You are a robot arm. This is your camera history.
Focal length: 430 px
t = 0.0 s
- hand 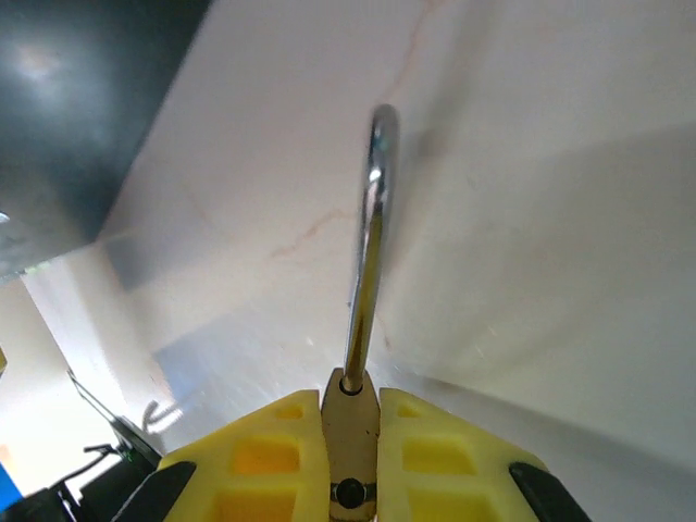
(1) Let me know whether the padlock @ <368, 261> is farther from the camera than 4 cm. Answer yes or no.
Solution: yes
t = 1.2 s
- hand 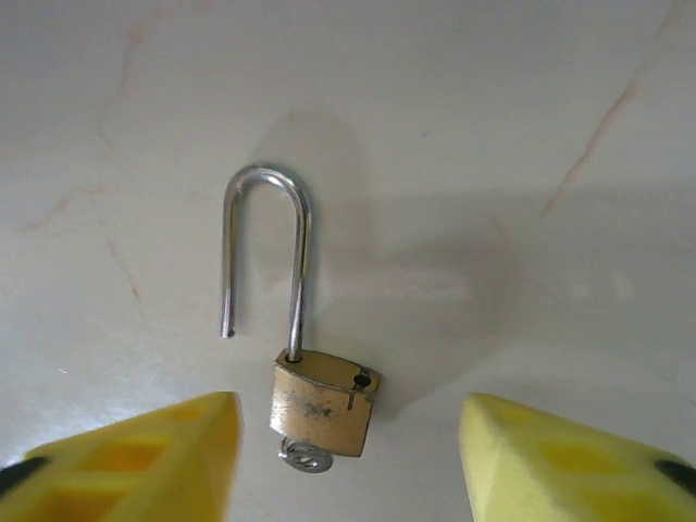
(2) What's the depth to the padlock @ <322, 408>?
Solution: The padlock @ <322, 408> sits about 12.1 cm away.
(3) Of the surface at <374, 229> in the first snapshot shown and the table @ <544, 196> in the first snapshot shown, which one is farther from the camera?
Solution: It's the surface at <374, 229> in the first snapshot shown.
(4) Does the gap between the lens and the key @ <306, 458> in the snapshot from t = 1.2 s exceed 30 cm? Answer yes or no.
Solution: no
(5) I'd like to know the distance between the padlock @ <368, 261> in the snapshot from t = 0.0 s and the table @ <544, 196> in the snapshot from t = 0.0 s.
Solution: Roughly 3.6 cm in a straight line.
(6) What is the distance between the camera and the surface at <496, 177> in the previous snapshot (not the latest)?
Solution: About 7.1 cm.
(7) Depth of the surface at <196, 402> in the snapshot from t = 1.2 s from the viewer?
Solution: Depth: 8.4 cm.
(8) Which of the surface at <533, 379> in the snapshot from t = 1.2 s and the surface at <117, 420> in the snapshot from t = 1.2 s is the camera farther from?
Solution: The surface at <117, 420> in the snapshot from t = 1.2 s.
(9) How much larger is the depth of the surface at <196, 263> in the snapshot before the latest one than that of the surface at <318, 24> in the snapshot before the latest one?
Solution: Just about 8.7 cm.
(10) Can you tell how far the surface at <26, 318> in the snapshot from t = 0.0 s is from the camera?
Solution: I'd estimate 61.8 cm.
